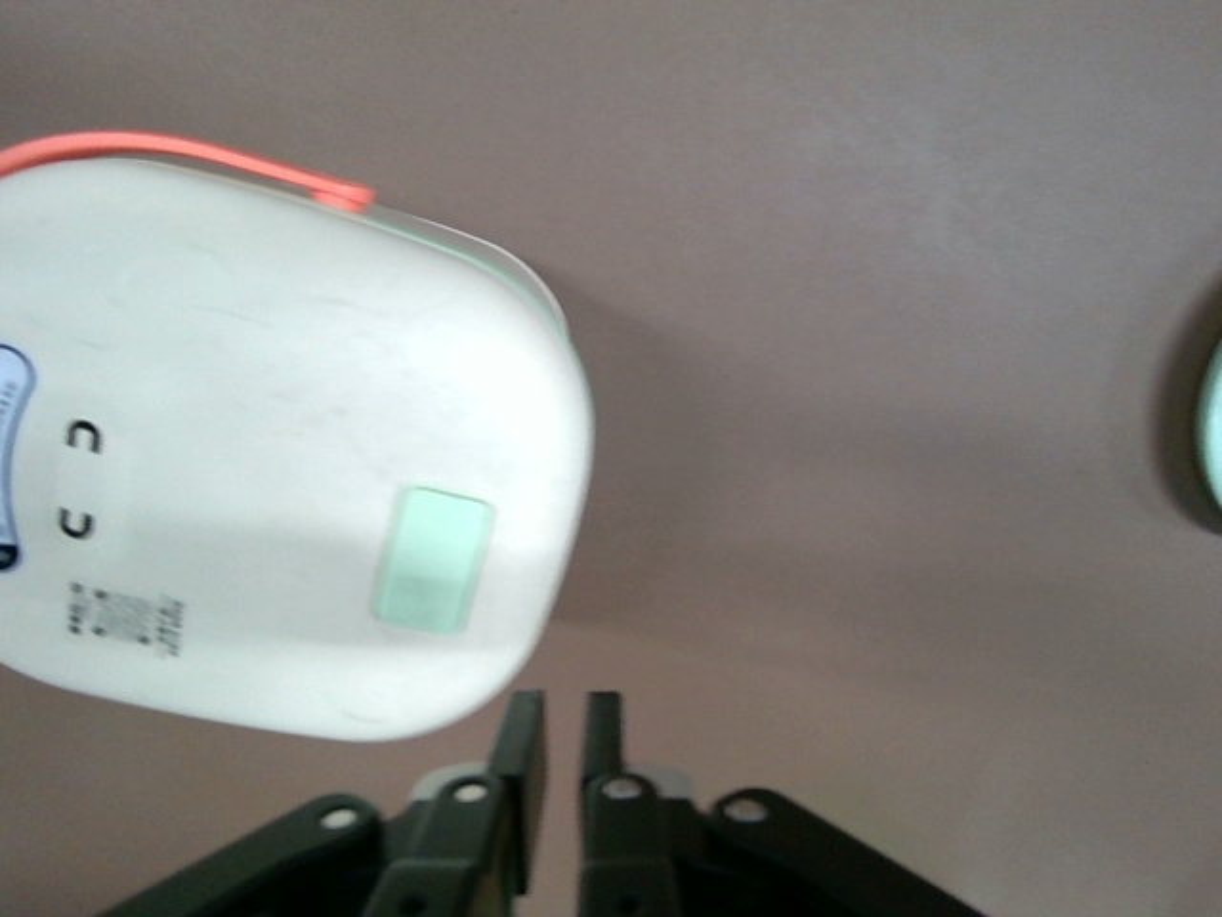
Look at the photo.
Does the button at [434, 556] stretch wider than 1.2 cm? Yep
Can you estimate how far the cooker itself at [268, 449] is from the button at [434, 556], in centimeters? About 5.3 cm.
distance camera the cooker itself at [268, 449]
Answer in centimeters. About 19.7 cm from the camera.
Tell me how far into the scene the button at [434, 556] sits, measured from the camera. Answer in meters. It's 0.210 m away.
